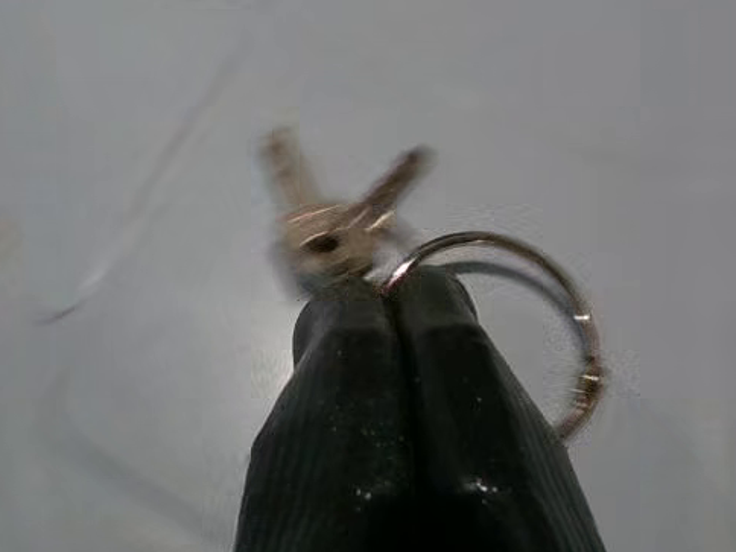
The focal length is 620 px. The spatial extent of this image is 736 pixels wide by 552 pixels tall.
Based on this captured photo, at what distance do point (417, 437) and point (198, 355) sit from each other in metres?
0.054

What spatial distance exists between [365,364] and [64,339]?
64 mm

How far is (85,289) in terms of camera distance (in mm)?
110

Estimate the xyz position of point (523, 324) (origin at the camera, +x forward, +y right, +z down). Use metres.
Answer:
(0.112, 0.028, 0.009)

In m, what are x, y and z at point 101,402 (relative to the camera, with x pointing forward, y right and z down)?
(0.101, -0.044, 0.021)

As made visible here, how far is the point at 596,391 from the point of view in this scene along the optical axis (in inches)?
4.14

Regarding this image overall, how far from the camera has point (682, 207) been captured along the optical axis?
0.418 ft

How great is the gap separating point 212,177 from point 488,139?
5.9 centimetres

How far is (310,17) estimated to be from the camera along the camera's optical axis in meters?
0.152

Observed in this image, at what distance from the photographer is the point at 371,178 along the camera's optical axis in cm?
12.4

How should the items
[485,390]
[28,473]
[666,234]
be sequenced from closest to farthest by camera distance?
[485,390] → [28,473] → [666,234]

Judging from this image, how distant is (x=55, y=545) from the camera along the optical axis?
0.300 ft

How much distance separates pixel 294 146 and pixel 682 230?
0.261 ft

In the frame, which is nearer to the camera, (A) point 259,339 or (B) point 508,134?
(A) point 259,339

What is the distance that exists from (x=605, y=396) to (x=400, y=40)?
95mm

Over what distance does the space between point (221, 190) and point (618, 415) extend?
8.3 centimetres

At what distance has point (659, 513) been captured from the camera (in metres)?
0.096

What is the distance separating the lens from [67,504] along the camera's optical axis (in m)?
0.094

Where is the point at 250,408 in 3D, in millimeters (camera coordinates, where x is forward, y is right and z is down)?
(102, -20, 22)

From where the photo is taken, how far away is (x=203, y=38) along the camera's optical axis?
0.476 ft

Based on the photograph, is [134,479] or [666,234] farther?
[666,234]

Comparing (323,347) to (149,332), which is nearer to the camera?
(323,347)

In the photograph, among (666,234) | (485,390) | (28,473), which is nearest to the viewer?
(485,390)
